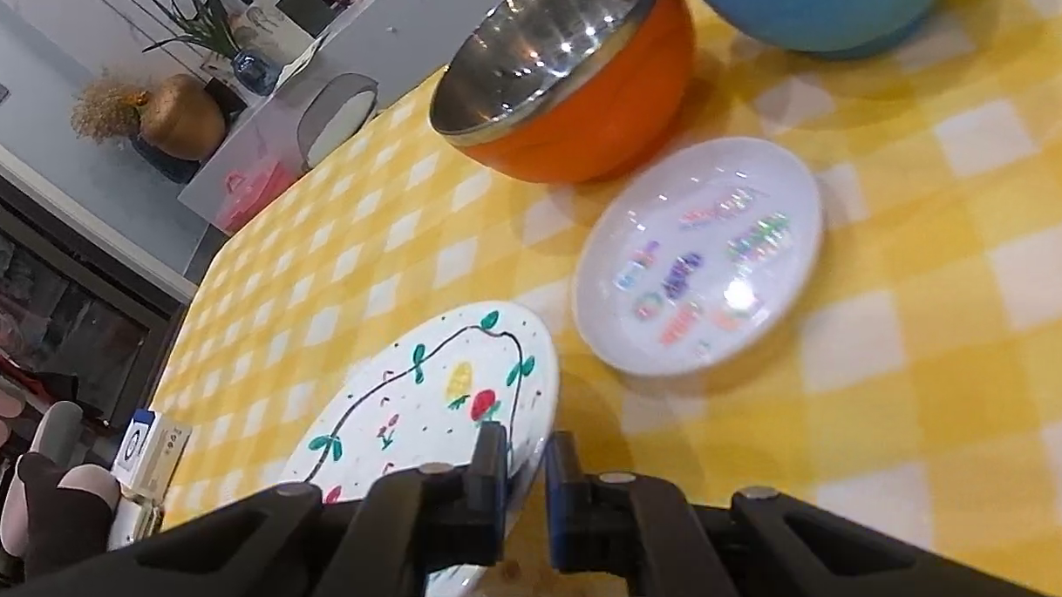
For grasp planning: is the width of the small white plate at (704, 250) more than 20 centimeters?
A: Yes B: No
B
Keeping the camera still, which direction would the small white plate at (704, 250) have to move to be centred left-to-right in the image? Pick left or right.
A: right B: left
B
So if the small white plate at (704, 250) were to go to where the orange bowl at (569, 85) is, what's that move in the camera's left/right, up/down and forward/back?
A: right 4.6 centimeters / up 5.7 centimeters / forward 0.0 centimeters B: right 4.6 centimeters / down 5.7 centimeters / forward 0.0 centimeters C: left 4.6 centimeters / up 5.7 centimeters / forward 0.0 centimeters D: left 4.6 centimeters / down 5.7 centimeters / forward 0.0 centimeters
C
